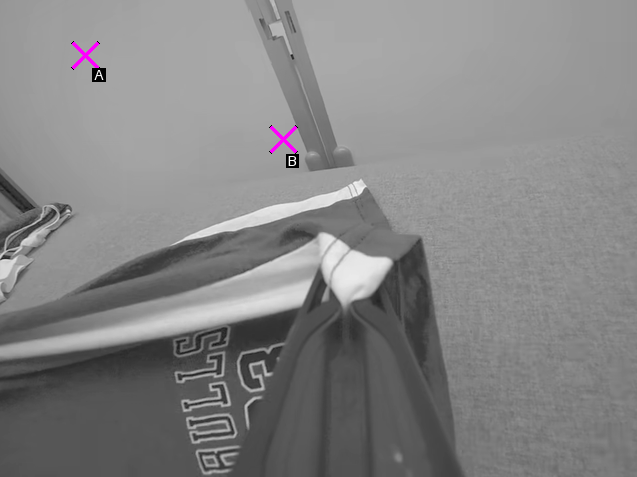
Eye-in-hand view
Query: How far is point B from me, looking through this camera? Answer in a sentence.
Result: From the lens, point B is about 73.7 centimetres away.
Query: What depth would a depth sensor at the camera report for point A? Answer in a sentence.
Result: Along the camera's viewing axis, point A is 70.9 centimetres out.
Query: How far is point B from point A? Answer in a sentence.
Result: Between point B and point A, the distance is 45.7 centimetres.
